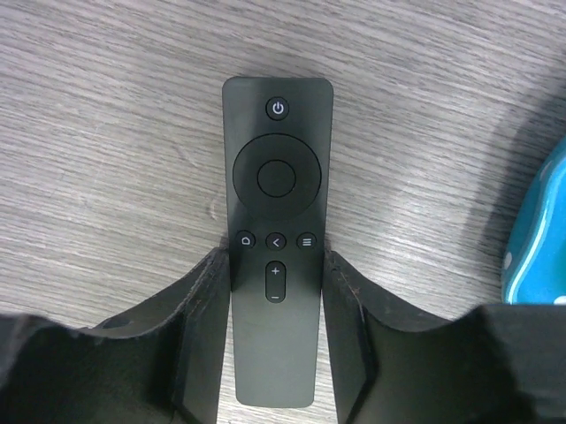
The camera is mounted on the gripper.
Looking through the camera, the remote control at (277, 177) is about 0.123 metres away.
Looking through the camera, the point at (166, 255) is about 0.151 metres away.
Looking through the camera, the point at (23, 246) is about 0.149 metres away.
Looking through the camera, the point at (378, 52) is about 0.122 metres away.
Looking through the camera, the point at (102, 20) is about 0.118 metres away.
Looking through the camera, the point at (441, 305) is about 0.161 metres away.
